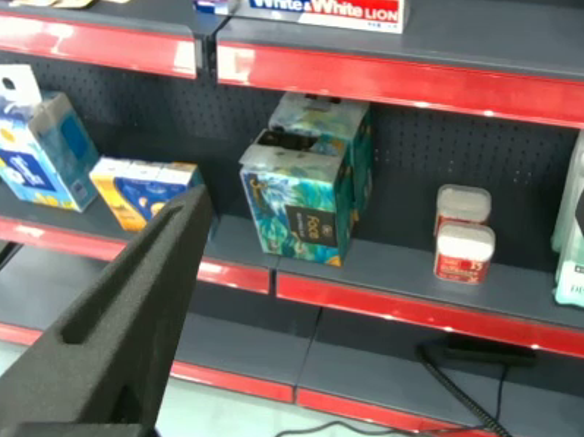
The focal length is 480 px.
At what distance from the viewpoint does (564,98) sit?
38.5 cm

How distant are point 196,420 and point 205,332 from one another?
0.592 ft

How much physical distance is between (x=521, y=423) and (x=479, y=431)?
9.0 centimetres

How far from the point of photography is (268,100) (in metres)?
0.847

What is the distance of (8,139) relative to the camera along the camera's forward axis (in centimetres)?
77.9

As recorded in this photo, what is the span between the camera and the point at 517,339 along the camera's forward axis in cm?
64.8

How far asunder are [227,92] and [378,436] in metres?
0.733

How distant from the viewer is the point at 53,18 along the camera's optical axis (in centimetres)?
52.6

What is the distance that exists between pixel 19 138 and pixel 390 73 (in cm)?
59.4

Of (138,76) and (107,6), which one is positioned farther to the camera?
(138,76)

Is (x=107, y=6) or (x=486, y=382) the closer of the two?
(x=107, y=6)

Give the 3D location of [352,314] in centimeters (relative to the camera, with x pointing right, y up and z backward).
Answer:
(13.5, -21.3, -103.8)

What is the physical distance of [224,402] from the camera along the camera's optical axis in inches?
40.81

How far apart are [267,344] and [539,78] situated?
77.9 cm

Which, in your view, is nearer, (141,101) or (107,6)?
(107,6)

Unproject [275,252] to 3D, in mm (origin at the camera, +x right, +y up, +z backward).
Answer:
(-21, -53, -750)

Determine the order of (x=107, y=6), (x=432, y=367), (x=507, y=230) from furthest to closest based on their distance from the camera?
(x=432, y=367) > (x=507, y=230) > (x=107, y=6)

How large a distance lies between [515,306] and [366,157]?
32.3 centimetres

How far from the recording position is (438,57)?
1.349 ft

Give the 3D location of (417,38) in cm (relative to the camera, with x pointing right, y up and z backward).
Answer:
(12.0, 17.0, -43.8)

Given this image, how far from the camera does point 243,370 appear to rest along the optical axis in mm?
980

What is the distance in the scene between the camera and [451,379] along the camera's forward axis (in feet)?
3.045

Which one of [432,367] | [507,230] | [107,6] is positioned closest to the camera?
[107,6]
